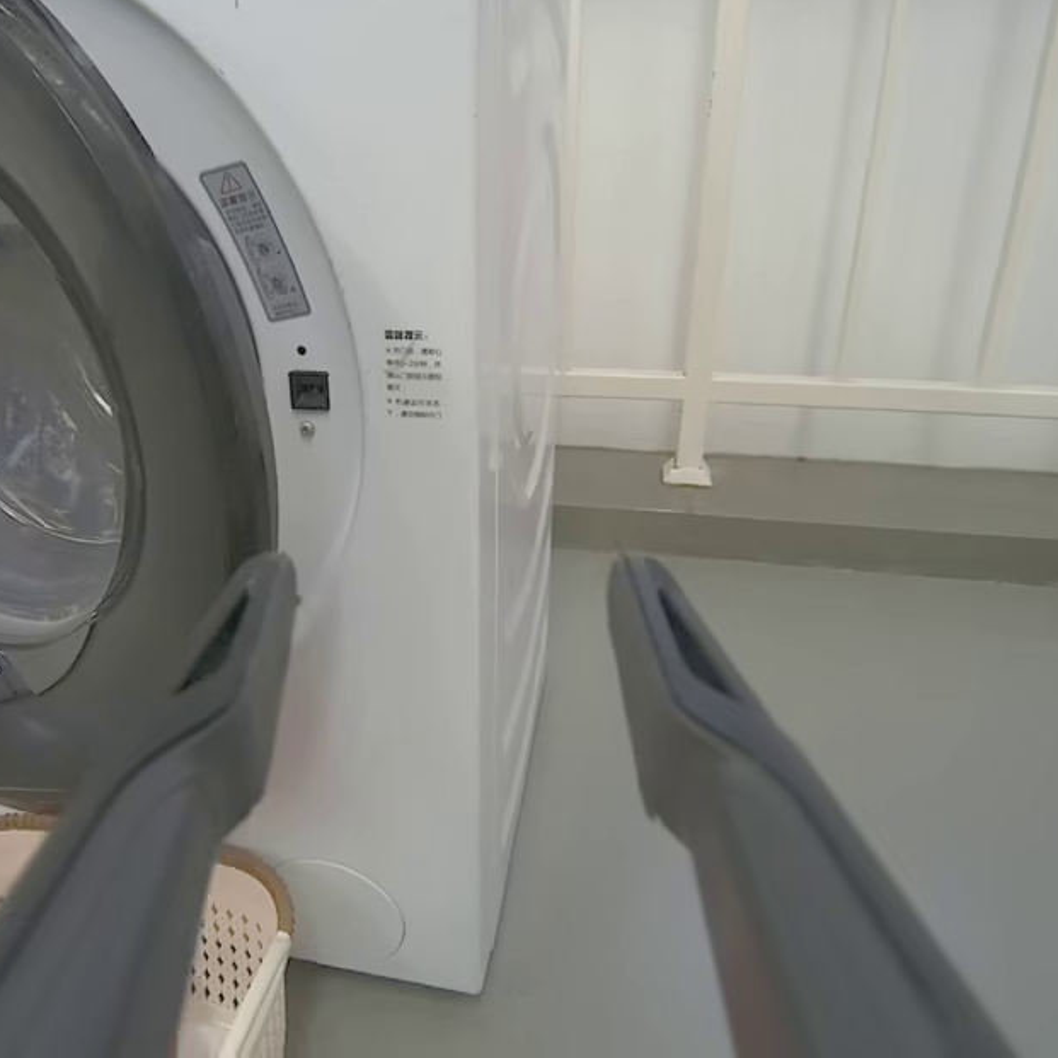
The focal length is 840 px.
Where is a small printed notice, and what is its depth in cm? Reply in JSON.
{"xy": [406, 348], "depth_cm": 42.5}
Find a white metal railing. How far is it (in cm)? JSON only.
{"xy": [694, 387], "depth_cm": 131.0}
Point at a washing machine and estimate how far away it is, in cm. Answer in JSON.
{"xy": [51, 118], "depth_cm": 34.5}
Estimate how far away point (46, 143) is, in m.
0.352
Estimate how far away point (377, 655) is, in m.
0.503
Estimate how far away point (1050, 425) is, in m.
1.333
